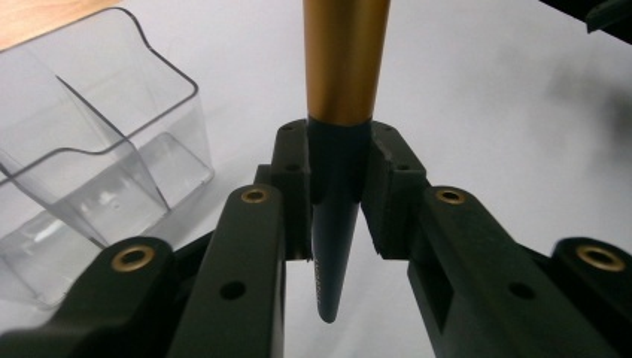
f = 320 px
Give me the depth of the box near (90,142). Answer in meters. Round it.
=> Approx. 0.20 m
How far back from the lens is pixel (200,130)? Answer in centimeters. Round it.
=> Approx. 19 cm
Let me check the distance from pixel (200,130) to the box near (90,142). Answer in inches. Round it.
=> Approx. 3 in
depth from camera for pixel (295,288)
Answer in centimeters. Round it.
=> Approx. 21 cm
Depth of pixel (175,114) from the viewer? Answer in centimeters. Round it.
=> Approx. 16 cm
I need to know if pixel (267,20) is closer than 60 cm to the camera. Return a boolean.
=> True
